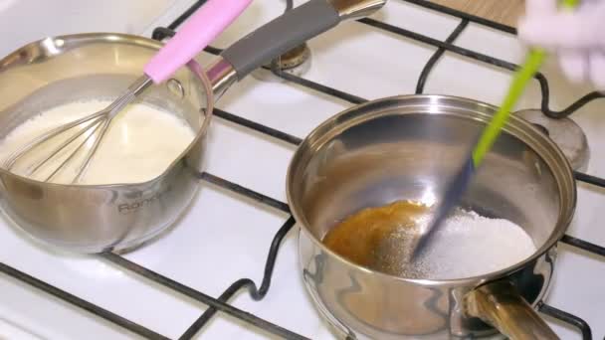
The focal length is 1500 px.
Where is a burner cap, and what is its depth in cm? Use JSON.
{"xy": [561, 136], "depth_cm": 99.0}
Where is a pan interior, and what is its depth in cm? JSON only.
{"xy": [423, 176], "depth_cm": 94.5}
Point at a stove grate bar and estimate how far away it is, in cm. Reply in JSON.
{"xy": [490, 62], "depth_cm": 100.6}
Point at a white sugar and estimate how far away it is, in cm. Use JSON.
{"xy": [473, 248], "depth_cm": 88.5}
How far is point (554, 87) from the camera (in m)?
1.041
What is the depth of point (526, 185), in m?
0.908
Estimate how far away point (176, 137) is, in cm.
96.6
